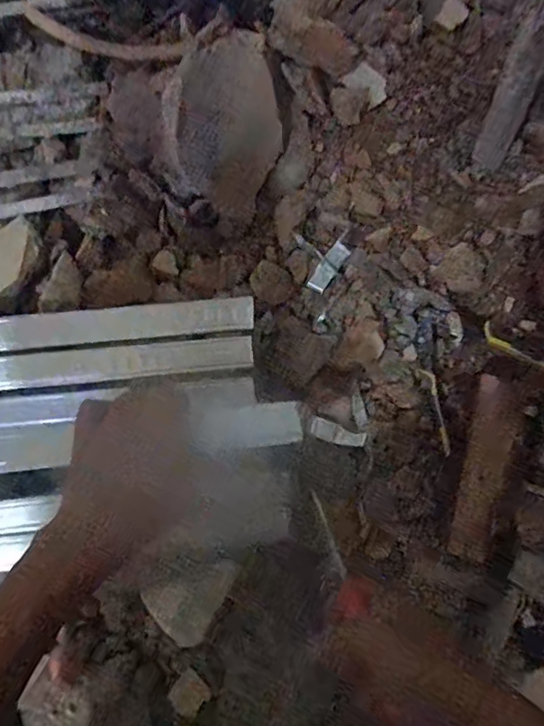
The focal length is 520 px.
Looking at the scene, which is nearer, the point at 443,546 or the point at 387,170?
the point at 443,546

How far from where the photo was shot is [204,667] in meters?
0.638

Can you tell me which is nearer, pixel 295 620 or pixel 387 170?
pixel 295 620

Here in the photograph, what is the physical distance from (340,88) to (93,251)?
0.394 meters

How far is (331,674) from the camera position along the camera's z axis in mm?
607

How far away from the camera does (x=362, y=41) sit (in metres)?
0.676

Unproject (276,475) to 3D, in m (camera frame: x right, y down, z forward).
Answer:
(0.005, 0.137, 0.631)

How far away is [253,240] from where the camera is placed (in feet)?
2.241

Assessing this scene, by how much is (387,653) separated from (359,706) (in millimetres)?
64

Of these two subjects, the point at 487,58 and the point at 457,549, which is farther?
the point at 487,58

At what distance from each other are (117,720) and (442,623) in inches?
16.19

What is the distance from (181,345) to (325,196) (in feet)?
0.918

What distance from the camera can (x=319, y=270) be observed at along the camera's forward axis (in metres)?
0.653

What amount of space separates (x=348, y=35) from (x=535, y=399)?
1.687 feet

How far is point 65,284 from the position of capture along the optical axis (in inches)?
25.70

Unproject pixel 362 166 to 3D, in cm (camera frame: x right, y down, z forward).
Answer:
(12.1, -26.3, 69.2)

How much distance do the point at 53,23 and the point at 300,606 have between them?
85.9 centimetres

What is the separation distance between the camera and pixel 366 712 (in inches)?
22.72

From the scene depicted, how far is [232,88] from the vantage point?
67.6 centimetres

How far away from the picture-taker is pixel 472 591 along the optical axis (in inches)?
23.52

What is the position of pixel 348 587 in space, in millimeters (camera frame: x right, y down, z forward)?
(92, 272, 626)
